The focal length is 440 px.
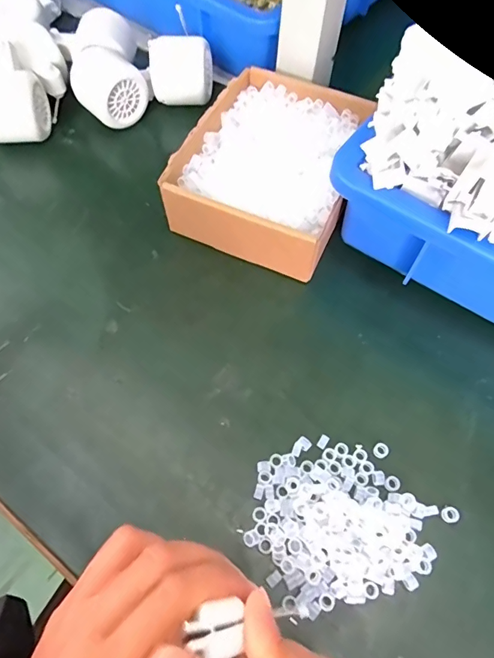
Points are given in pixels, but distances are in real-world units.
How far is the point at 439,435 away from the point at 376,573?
0.326 feet

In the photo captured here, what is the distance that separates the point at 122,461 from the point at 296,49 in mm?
368

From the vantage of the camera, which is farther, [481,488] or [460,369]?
[460,369]

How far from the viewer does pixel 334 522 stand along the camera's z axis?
261 mm

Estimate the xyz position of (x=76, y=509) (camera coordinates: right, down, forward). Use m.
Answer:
(-0.104, 0.110, 0.268)

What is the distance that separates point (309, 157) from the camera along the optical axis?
1.232 ft

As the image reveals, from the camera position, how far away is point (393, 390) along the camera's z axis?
0.315 metres

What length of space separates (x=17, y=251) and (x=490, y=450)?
1.271ft

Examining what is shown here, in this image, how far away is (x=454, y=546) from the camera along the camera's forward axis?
26.5cm

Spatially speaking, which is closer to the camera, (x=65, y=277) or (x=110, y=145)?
(x=65, y=277)

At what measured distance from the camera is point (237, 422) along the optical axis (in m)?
0.300

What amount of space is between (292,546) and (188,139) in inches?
11.99

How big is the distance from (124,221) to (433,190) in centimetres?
24.8

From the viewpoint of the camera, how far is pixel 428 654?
0.794 feet

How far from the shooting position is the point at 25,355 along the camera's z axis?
0.320m

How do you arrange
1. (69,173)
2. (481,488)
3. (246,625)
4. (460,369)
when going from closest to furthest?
(246,625) < (481,488) < (460,369) < (69,173)

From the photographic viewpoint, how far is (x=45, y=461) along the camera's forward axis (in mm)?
281

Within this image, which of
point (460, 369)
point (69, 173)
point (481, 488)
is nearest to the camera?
point (481, 488)

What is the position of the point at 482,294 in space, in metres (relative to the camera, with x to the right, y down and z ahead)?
(0.170, -0.025, 0.320)

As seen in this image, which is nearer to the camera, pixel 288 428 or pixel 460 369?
pixel 288 428

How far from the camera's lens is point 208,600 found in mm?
184

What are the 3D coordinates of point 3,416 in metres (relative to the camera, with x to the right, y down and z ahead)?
(-0.162, 0.058, 0.295)

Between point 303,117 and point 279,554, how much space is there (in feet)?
1.147
